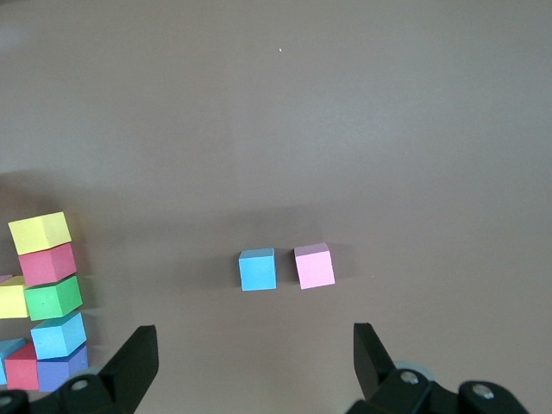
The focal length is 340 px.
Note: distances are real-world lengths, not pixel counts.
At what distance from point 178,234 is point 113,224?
13.0 cm

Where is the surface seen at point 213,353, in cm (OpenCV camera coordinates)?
(-13.1, 29.4, 67.4)

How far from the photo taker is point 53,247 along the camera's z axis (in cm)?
60.6

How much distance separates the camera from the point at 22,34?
1.978ft

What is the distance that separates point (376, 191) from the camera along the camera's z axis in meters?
0.617

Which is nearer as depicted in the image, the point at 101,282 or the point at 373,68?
the point at 373,68

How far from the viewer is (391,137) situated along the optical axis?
60.3 centimetres

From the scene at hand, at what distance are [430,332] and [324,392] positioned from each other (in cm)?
24.4

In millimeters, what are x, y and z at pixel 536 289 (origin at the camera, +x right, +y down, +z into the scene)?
(491, 154, 629)

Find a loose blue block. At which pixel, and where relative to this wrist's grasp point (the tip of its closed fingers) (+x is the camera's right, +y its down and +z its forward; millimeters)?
(258, 269), offset (-24, 48, 423)

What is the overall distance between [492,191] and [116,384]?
675 millimetres

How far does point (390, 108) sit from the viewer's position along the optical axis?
596mm

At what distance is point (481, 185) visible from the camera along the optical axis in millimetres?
607

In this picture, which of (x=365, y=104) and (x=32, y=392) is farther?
(x=32, y=392)

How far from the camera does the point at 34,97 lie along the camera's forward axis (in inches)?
24.32

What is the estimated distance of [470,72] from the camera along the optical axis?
1.907 feet

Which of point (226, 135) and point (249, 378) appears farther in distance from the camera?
point (249, 378)

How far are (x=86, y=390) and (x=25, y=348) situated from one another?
0.750 meters
